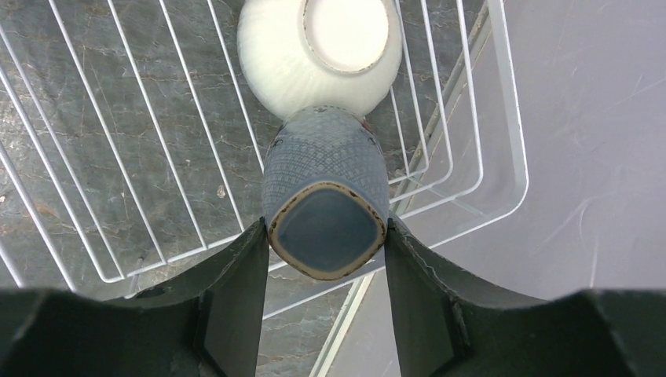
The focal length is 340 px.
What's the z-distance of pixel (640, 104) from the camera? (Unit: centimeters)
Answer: 20.9 centimetres
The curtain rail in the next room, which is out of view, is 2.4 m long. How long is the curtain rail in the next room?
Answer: The curtain rail is 2.4 m long.
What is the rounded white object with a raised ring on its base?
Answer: It is a bowl turned upside down.
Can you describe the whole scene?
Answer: Two dark gripper fingers reach in from the bottom of the view and meet at a grey-blue cup with a brownish rim. Behind the cup, an upside-down white bowl sits in a white wire rack. The rack stands on a dark, mottled surface beside a plain pale grey area.
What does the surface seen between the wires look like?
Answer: It is a dark grey, mottled surface with lighter and brownish marks.
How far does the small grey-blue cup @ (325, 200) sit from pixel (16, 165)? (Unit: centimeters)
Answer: 24.0 centimetres
